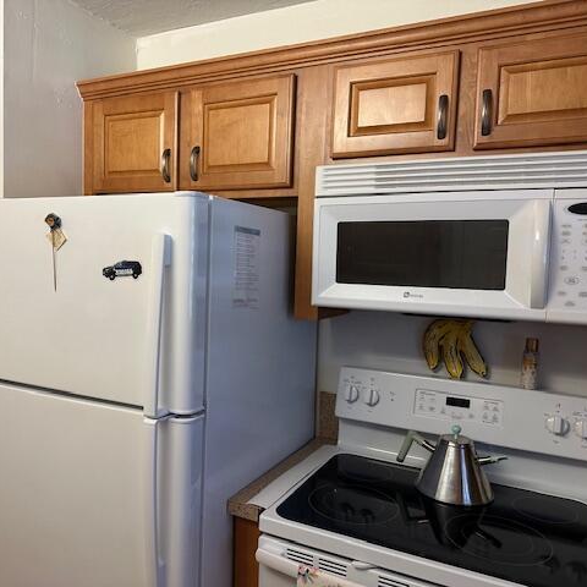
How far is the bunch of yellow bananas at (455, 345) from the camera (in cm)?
174.4
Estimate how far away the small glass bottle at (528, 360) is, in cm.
161.4
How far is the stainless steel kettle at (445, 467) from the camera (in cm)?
147.2
